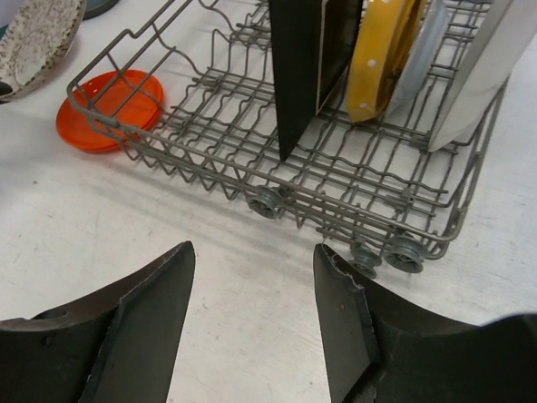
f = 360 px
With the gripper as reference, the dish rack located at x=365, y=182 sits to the right.
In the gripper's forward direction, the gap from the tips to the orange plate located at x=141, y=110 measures 0.335m.
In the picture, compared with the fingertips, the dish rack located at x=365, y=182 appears higher.
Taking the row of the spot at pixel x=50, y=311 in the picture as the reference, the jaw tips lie above it.
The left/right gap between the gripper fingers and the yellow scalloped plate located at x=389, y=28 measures 0.105m to the right.
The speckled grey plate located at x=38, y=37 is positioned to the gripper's left.
